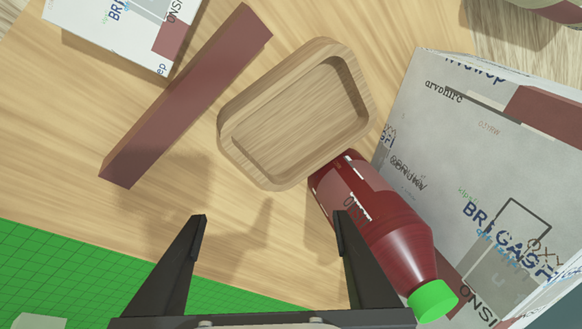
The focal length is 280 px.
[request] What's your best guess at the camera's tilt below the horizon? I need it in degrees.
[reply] about 49°
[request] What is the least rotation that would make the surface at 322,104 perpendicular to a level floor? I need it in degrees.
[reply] about 90°
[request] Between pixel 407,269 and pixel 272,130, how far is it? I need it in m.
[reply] about 0.15m
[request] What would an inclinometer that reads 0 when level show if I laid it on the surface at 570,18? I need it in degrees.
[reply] about 68°
